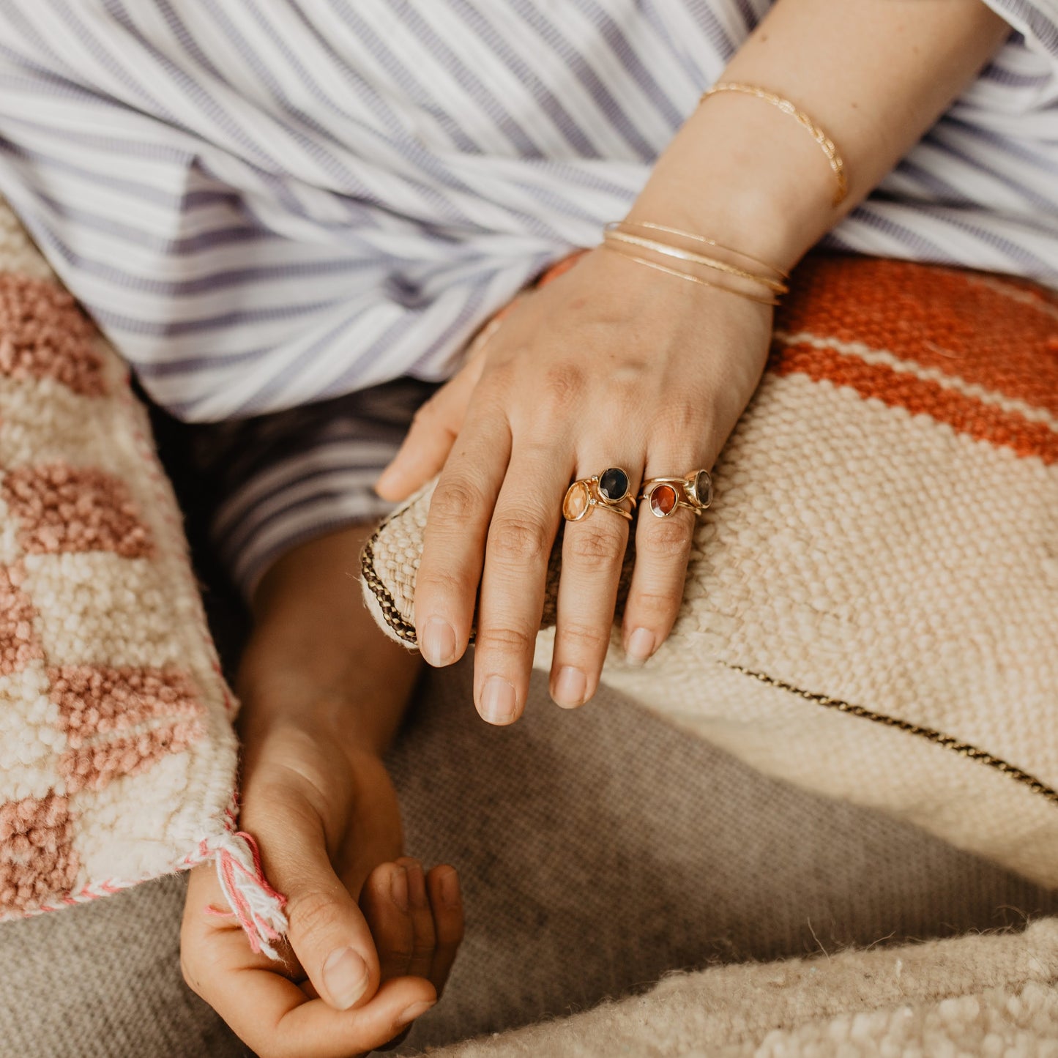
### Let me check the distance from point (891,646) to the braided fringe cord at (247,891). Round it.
roughly 0.20m

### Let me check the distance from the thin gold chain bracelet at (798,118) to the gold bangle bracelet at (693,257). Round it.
roughly 0.06m

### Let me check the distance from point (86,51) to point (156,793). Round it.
roughly 0.24m

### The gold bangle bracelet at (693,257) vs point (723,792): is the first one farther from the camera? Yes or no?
No

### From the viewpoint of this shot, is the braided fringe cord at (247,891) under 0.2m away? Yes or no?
No

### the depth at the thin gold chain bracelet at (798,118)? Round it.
I'd estimate 0.44m.

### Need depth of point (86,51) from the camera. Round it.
0.45m, roughly.

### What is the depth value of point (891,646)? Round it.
About 0.40m from the camera.

